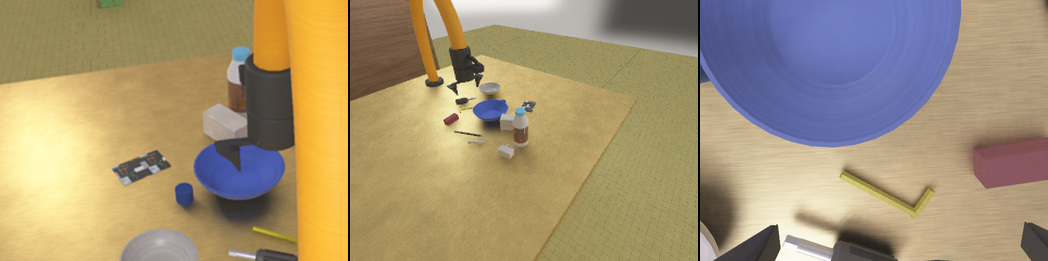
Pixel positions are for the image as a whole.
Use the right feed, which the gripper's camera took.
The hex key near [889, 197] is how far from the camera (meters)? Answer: Looks like 0.200 meters.
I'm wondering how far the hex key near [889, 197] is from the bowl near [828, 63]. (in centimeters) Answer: 10.3 centimeters
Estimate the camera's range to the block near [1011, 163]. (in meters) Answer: About 0.178 meters from the camera.
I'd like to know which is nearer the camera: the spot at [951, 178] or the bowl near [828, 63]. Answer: The nearer one is the bowl near [828, 63].
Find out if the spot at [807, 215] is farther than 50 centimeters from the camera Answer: no
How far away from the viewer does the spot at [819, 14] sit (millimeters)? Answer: Maybe 166 millimeters.
